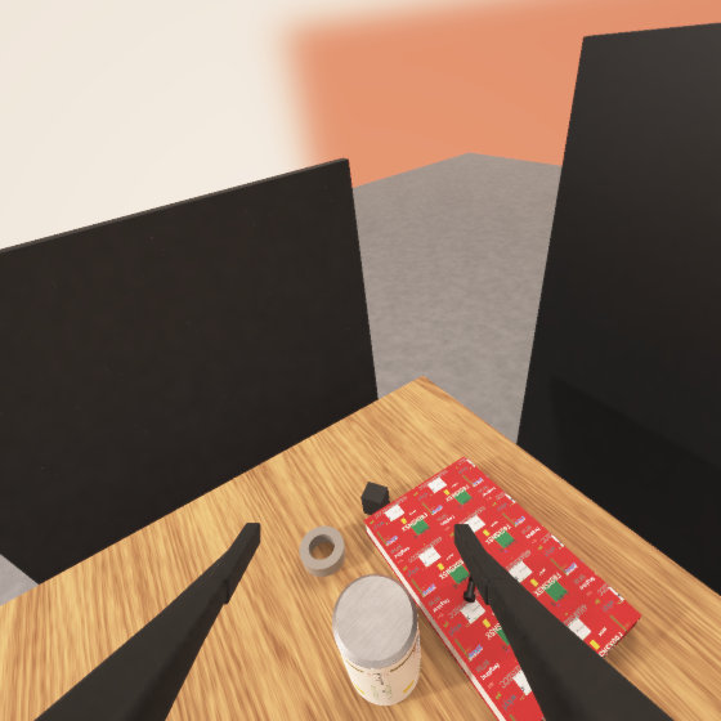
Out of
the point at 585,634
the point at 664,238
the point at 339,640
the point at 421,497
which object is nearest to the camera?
the point at 339,640

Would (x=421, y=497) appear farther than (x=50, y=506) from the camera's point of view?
No

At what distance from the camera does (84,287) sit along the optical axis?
574mm

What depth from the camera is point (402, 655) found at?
0.333 metres

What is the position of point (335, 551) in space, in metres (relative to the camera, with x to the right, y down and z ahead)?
(-0.030, 0.230, 0.499)

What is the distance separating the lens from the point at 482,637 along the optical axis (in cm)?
40.4

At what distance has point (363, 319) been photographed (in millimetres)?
883

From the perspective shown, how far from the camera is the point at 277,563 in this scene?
516 millimetres

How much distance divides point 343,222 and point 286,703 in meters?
0.677

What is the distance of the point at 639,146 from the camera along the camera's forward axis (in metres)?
0.618

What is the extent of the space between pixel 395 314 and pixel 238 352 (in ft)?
6.489

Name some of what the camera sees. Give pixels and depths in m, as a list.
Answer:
- book (520,549): 0.468 m
- bolt (470,591): 0.429 m
- block (375,497): 0.532 m
- can (379,637): 0.342 m

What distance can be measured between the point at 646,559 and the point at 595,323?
1.520 feet

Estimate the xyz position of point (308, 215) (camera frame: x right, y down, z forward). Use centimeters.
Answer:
(-8.9, -24.6, 70.5)

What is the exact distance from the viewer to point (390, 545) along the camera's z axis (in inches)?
19.25

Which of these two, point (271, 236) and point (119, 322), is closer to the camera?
point (119, 322)

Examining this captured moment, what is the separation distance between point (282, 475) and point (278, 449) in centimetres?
30.8

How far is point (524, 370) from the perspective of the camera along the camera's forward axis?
2097 mm
